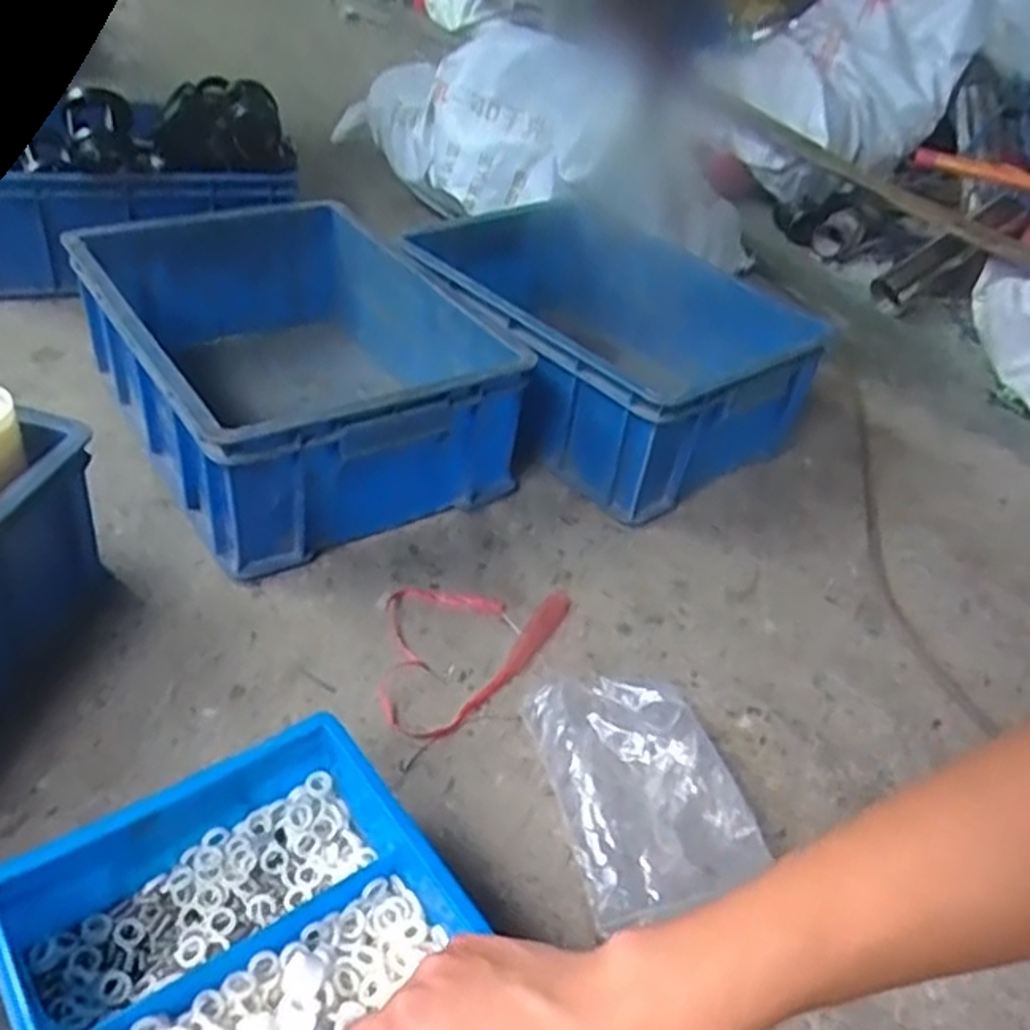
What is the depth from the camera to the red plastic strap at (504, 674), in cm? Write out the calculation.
Edges: (386, 606), (571, 606)
True size across the line of sight ~ 14.6 cm
Size in pixels = 571 - 386 = 185 px
Focal length ~ 900 px
Depth = focal length * true size / size in pixels = 900 * 14.6 / 185 = 71.0 cm
